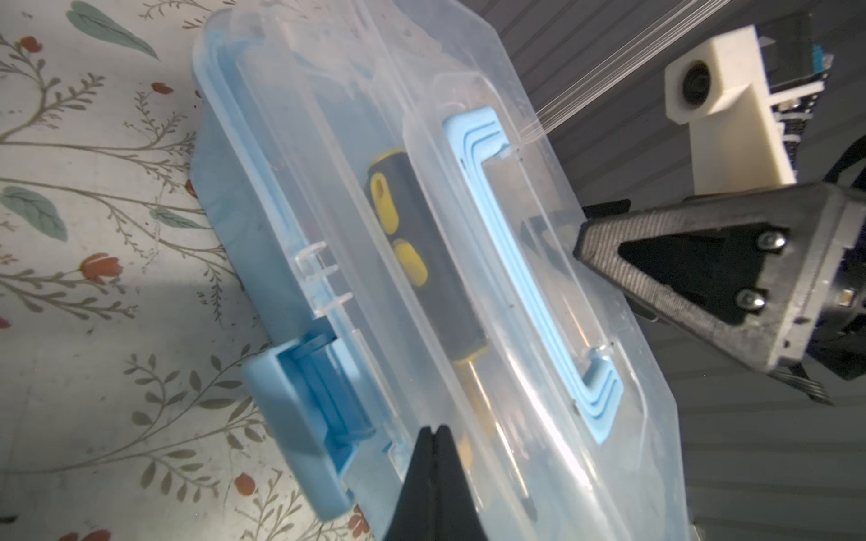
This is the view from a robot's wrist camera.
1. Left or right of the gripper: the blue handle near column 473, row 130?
right
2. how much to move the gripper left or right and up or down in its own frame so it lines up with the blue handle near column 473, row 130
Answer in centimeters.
1.5 right, 8.1 up
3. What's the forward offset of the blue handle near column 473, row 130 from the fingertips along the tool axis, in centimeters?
5.4
